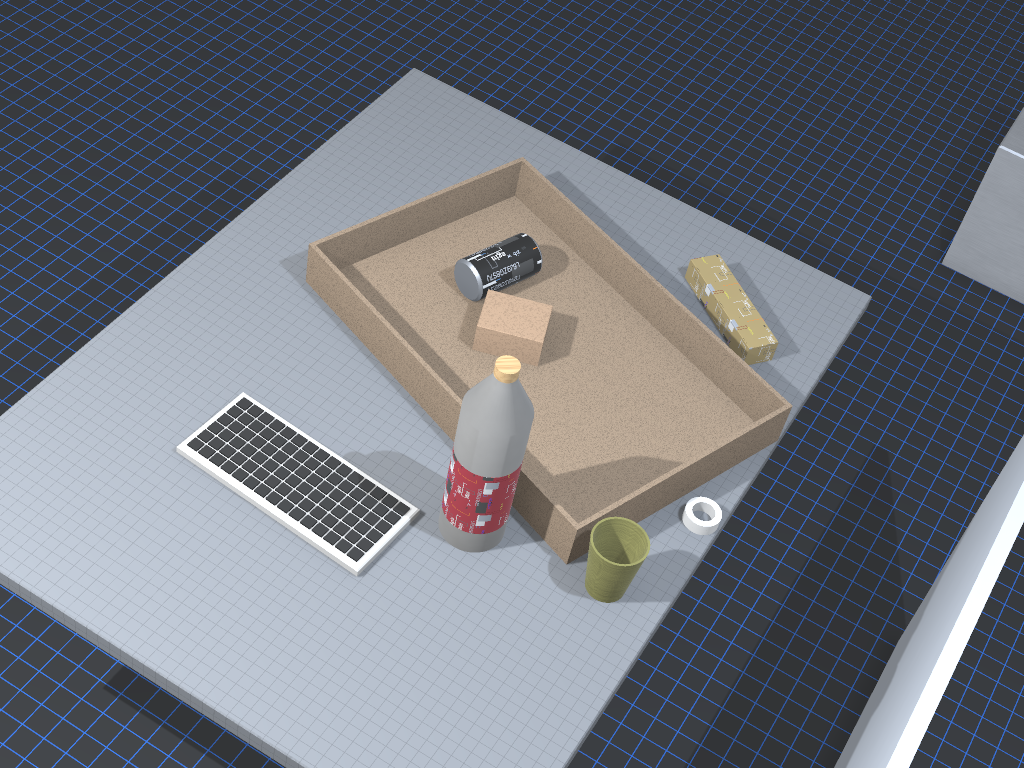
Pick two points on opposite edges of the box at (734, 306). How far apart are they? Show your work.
Real size ≈ 6.2 cm
Endpoints: (713, 321), (747, 298)
Apparent size = √((747 − 713)² + (321 − 298)²) = 41 px
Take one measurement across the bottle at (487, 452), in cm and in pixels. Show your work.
Real size ≈ 8.6 cm
Endpoints: (453, 446), (522, 460)
Apparent size = √((522 − 453)² + (460 − 446)²) = 70 px
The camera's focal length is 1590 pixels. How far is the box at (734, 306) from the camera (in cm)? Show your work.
Distance = focal length × real size ÷ apparent size = 1590 × 6.2 ÷ 41 = 240.4 cm
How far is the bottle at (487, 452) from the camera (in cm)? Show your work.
Distance = focal length × real size ÷ apparent size = 1590 × 8.6 ÷ 70 = 195.3 cm
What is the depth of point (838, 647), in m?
2.936
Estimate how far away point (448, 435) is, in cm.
217.6
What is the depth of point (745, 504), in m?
3.132
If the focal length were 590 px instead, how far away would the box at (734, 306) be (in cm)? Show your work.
Distance = focal length × real size ÷ apparent size = 590 × 6.2 ÷ 41 = 89.2 cm
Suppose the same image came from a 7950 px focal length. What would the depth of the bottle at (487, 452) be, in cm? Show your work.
Distance = focal length × real size ÷ apparent size = 7950 × 8.6 ÷ 70 = 976.7 cm
